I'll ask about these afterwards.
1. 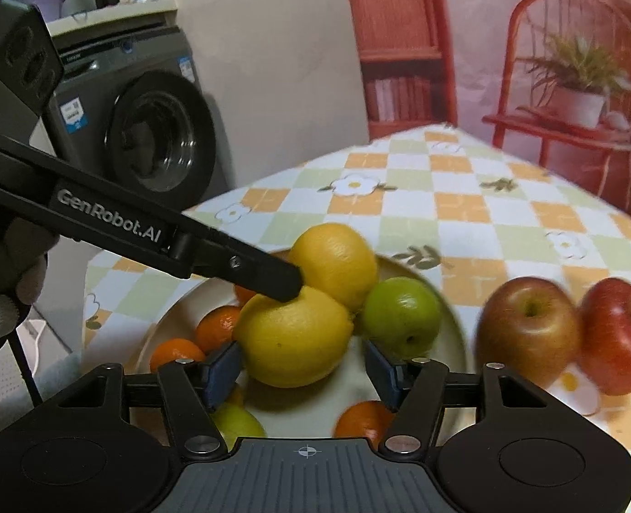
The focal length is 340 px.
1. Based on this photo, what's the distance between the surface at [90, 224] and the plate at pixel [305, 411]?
14.7 cm.
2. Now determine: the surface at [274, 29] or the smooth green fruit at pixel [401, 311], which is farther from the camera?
The surface at [274, 29].
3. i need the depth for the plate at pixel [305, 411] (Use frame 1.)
17.6 cm.
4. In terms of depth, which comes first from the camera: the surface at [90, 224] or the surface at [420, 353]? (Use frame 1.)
The surface at [90, 224].
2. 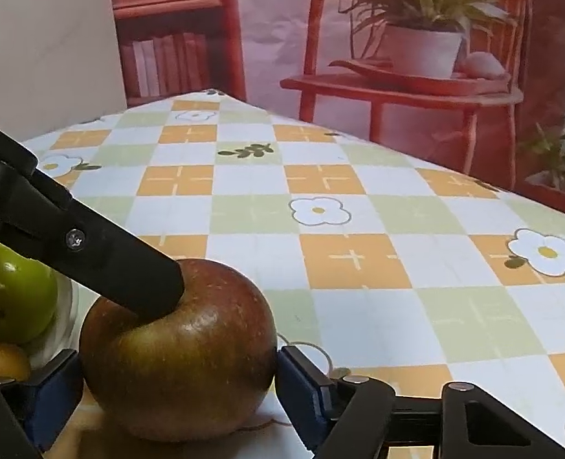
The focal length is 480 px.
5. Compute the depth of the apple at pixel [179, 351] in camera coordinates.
11.7 cm.
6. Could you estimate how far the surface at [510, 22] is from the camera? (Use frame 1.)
50.4 cm.
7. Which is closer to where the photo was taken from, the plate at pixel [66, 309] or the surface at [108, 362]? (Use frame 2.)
The surface at [108, 362].
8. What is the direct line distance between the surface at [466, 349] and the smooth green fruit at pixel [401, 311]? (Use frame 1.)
4.1 cm.
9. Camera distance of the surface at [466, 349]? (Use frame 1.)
16.3 cm.
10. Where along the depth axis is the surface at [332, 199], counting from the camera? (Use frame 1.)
36.3 cm.
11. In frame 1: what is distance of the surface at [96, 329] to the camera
25.6 cm.
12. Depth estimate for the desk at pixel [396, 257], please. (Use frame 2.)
27.2 cm.
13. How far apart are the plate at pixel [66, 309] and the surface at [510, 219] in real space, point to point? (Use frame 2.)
28.8 cm.
